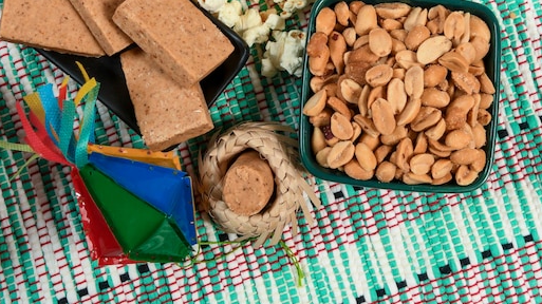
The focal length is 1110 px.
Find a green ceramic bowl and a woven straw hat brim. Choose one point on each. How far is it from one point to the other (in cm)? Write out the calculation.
Green ceramic bowl: pixel (415, 2), depth ~ 64.9 cm
Woven straw hat brim: pixel (282, 179), depth ~ 64.0 cm
Offset in the image plane ~ 12.9 cm
Depth offset = 64.9 - 64.0 = 0.9 cm
Straight-line distance = sqrt(offset in the image plane**2 + depth offset**2) = sqrt(12.9**2 + 0.9**2) = 12.9 cm
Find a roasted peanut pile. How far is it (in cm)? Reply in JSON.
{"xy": [399, 92], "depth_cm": 62.3}
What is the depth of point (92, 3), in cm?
63.0
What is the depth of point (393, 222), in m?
0.691
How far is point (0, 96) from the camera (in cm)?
69.2
